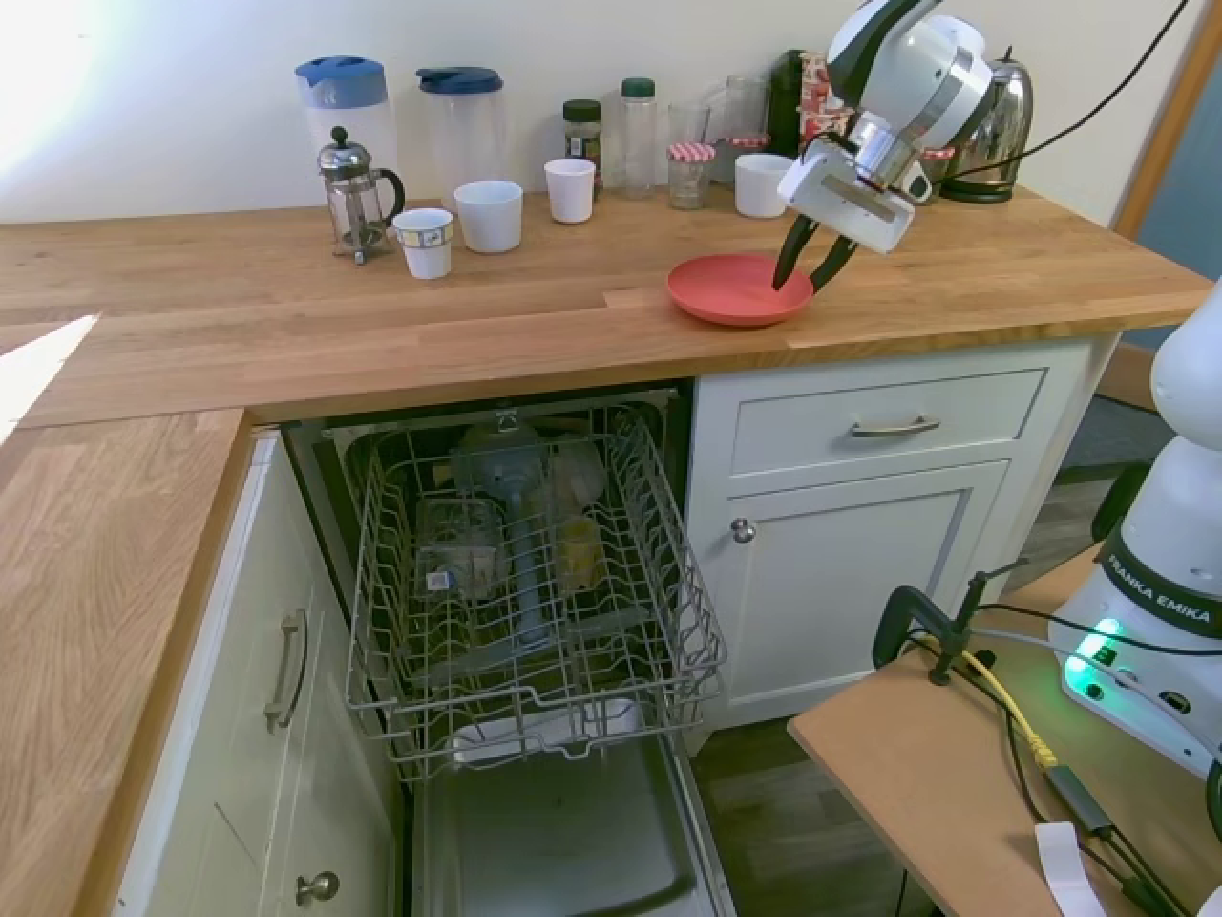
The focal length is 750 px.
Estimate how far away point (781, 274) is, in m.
0.976
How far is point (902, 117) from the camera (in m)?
0.798
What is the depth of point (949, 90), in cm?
76.7
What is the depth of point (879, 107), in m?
0.799
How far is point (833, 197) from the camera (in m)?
0.917
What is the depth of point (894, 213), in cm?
96.5
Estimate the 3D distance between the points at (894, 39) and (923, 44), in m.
0.040
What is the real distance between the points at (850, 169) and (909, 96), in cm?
12.9
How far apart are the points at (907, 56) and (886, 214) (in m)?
0.232
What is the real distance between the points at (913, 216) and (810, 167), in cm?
18.0
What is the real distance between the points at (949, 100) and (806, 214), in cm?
20.5
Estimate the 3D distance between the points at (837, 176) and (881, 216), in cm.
9.6
